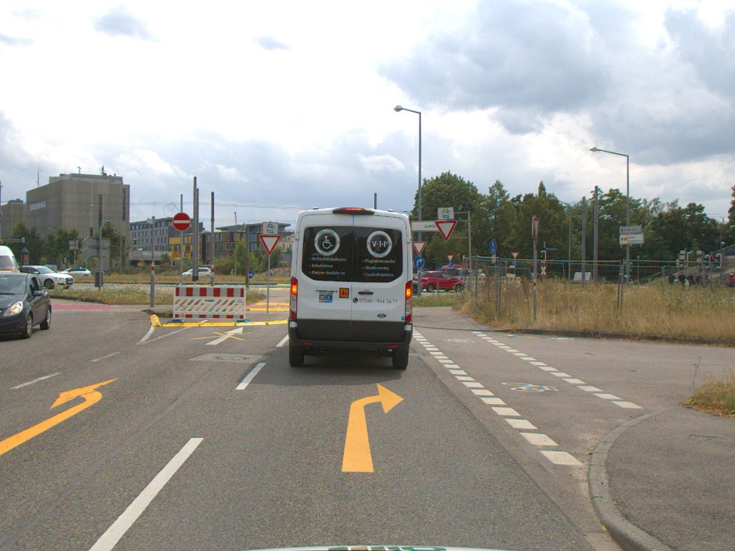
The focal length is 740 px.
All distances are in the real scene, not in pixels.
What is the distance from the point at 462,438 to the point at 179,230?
19.2m

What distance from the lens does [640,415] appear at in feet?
28.5

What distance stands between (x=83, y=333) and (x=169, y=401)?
35.7 ft

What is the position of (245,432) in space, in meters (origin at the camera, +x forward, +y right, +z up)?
(7.22, -1.19, -1.46)

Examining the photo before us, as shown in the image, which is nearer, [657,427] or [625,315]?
[657,427]

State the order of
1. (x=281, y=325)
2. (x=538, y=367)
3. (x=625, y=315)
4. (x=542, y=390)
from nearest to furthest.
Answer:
(x=542, y=390) < (x=538, y=367) < (x=625, y=315) < (x=281, y=325)

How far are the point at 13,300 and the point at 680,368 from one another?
46.7 ft

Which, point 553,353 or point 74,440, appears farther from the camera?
point 553,353

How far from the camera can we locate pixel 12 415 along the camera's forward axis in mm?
8017

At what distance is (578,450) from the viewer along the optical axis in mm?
6758

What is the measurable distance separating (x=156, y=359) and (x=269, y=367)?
236 cm

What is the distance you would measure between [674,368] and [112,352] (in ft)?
34.4

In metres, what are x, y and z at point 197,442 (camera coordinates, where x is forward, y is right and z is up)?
(6.80, -1.56, -1.46)

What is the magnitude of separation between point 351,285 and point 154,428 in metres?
4.52

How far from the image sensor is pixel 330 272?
36.7 ft

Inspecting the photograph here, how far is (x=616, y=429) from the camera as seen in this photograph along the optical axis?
7.76m

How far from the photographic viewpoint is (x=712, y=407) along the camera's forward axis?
29.9ft

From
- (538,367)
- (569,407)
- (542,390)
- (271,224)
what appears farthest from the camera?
(271,224)

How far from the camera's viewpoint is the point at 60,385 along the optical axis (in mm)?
10037

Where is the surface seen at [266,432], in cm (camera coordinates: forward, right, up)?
(718, -98, -146)

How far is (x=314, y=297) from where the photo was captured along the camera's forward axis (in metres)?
11.2

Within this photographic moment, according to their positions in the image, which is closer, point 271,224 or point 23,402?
point 23,402

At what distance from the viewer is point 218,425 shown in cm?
757
